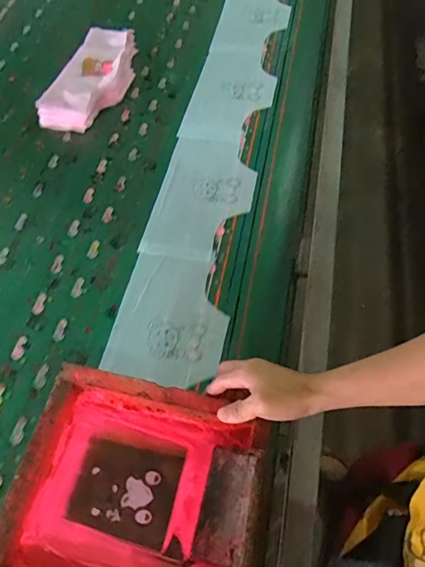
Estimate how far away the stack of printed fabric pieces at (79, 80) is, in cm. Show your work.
Opposite edges: (131, 29), (56, 130)
Actual size ≈ 27.4 cm
Apparent size = √((131 - 56)² + (130 - 29)²) = 126 px
Focal length ≈ 450 px
Distance = focal length · actual size / apparent size = 450 · 27.4 / 126 = 97.9 cm
